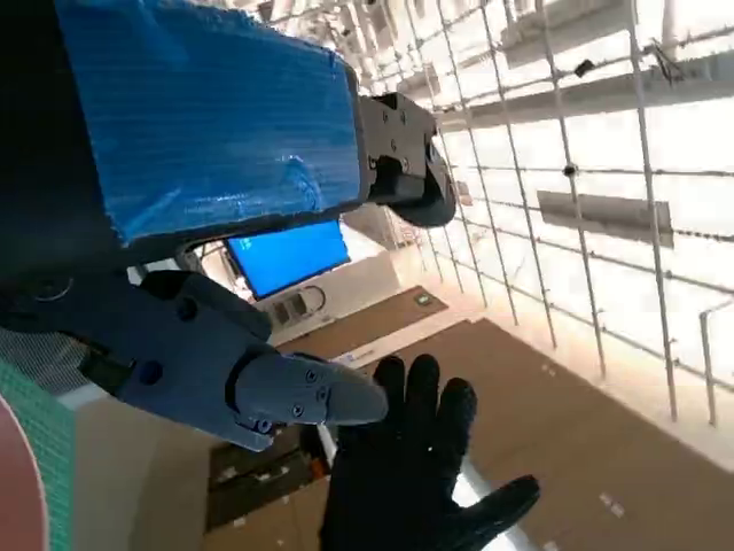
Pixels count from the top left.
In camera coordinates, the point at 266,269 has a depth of one hundred forty centimetres.
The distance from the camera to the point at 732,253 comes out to two hundred twelve centimetres.
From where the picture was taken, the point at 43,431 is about forty-five centimetres away.
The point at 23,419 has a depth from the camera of forty-three centimetres.
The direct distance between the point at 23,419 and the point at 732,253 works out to two hundred sixty-nine centimetres.
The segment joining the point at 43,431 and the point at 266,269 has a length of ninety-seven centimetres.
